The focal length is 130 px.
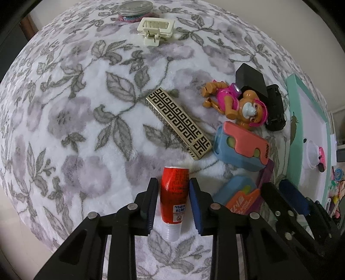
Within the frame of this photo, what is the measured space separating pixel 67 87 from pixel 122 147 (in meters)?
0.125

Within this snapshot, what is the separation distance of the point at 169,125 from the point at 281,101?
0.517 feet

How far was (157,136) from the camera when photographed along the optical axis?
0.429 ft

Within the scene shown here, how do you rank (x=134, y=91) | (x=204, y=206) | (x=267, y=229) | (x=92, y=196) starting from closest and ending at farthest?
(x=267, y=229) < (x=204, y=206) < (x=92, y=196) < (x=134, y=91)

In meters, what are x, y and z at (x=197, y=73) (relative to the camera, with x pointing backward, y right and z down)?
(-0.148, 0.033, -0.095)

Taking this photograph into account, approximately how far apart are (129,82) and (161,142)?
3.15 inches

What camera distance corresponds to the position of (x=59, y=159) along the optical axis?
11.2 cm

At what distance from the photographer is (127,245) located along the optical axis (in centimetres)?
4.8

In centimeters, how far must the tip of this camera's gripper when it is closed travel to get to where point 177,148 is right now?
3.5

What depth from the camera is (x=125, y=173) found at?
12.2 cm

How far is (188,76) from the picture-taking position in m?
0.145

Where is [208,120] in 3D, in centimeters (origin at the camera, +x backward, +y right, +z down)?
(-14.0, 4.0, -2.9)

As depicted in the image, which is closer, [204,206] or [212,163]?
[204,206]

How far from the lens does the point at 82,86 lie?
0.127 meters

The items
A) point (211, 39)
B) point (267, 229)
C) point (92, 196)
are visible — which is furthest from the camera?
point (211, 39)

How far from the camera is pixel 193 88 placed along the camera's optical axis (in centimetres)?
14.4

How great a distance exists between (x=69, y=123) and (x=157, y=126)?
0.350 feet

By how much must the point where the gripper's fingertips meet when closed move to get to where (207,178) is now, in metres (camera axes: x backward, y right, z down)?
(-0.001, 0.038, -0.003)

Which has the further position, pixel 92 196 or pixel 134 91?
pixel 134 91

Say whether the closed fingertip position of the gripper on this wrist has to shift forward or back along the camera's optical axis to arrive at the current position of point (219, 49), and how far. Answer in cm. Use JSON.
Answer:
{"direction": "forward", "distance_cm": 3.1}

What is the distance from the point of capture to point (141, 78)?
13.7 centimetres

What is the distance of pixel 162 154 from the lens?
0.424ft

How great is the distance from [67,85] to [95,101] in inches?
2.53

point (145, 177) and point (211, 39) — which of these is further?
point (211, 39)

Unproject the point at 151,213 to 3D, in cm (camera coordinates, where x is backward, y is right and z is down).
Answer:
(-8.1, -1.3, 4.4)

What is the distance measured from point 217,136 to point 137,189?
95 mm

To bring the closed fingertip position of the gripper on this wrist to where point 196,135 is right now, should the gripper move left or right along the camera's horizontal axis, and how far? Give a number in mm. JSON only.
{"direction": "right", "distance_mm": 23}
